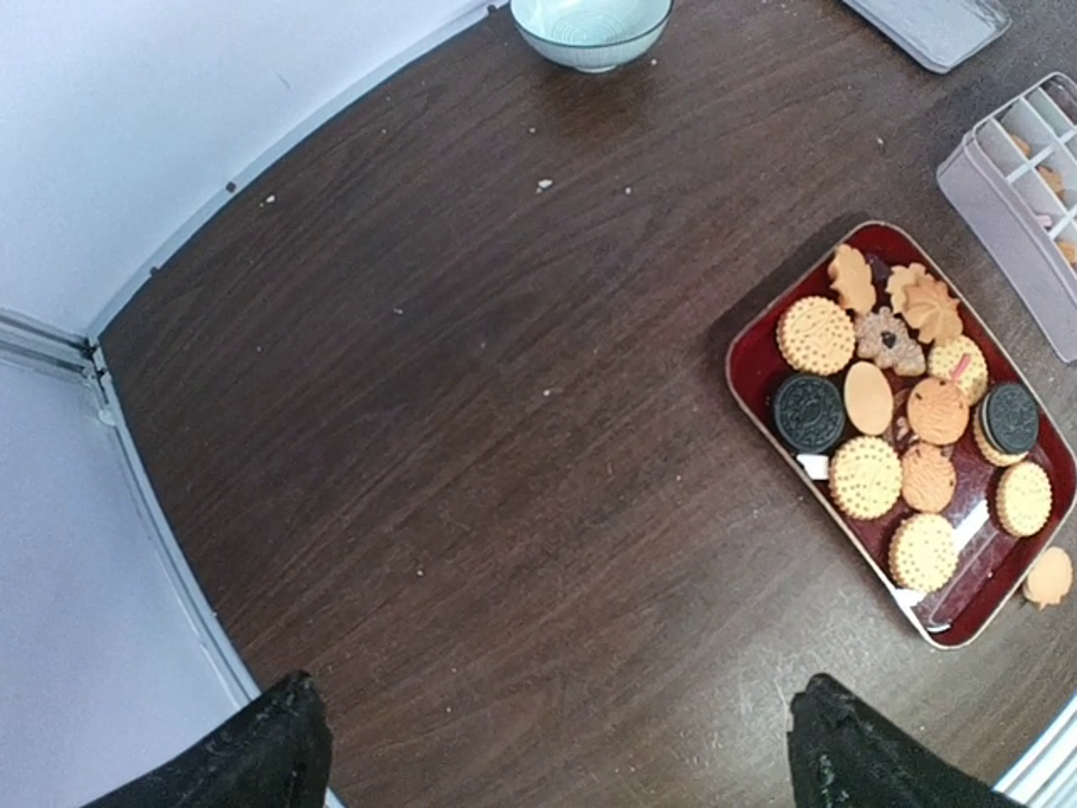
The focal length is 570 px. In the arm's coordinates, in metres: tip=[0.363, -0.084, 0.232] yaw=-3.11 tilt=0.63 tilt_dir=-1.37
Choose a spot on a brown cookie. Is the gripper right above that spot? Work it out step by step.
Brown cookie: pixel (929, 475)
Where the gripper would land: (605, 590)
Error right in the picture ≈ 0.200 m
Error up in the picture ≈ 0.059 m
Picture right, in the arm's axes = (cos(yaw), sin(yaw)) = (cos(-3.11), sin(-3.11)) = (-1.000, -0.032)
Picture up, in the arm's axes = (-sin(yaw), cos(yaw)) = (0.032, -1.000)
Move = error right * picture right + error up * picture up = 0.200 * (-1.000, -0.032) + 0.059 * (0.032, -1.000) = (-0.198, -0.065) m
Target = tip + move = (0.363, -0.084) + (-0.198, -0.065) = (0.165, -0.149) m
Distance to move = sqrt((-0.198)^2 + (-0.065)^2) = 0.208 m
Lined up (within 0.02 m)? 0.208 >= 0.02, so no
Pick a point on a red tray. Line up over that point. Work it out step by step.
Red tray: pixel (951, 615)
Where the gripper would land: (605, 590)
Error right in the picture ≈ 0.221 m
Error up in the picture ≈ -0.030 m
Picture right, in the arm's axes = (cos(yaw), sin(yaw)) = (cos(-3.11), sin(-3.11)) = (-1.000, -0.032)
Picture up, in the arm's axes = (-sin(yaw), cos(yaw)) = (0.032, -1.000)
Move = error right * picture right + error up * picture up = 0.221 * (-1.000, -0.032) + (-0.030) * (0.032, -1.000) = (-0.222, 0.023) m
Target = tip + move = (0.363, -0.084) + (-0.222, 0.023) = (0.141, -0.061) m
Distance to move = sqrt((-0.222)^2 + 0.023^2) = 0.223 m
Lined up to begin with (within 0.02 m)? 0.223 >= 0.02, so no
